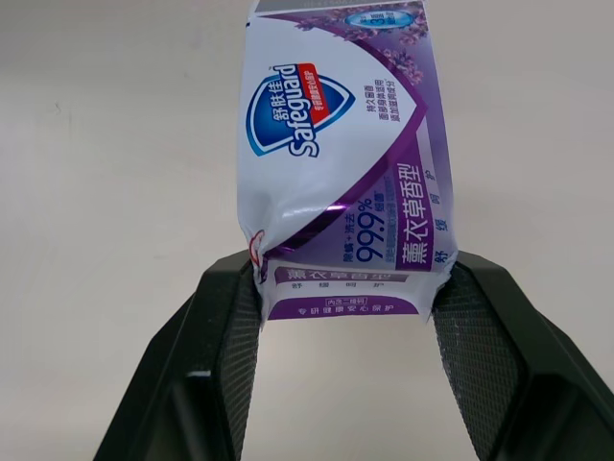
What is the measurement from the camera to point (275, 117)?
0.281 feet

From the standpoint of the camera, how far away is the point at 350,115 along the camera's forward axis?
0.086m

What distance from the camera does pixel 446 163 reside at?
85 millimetres

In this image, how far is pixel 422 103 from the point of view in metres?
0.090

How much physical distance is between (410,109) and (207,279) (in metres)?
0.061

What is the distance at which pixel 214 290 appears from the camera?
0.243 ft

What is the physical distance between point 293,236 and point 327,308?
0.024m

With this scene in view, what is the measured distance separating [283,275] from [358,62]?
0.057 meters

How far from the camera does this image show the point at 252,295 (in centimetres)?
8.7

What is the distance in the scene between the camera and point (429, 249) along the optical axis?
3.05 inches

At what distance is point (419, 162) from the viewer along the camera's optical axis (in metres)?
0.083

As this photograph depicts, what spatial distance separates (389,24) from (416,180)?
51 millimetres

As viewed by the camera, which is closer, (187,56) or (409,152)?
(409,152)

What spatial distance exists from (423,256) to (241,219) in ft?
0.133

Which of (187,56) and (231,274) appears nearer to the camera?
(231,274)

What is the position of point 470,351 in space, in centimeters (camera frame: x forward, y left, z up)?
(7.5, -3.3, -2.4)

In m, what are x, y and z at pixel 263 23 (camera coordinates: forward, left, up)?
(0.105, 0.013, 0.059)

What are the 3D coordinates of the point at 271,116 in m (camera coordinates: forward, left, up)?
(0.086, 0.009, 0.027)

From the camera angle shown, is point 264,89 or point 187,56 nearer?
point 264,89

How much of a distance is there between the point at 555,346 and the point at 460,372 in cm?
2.4

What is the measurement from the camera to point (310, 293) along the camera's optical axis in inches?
3.44
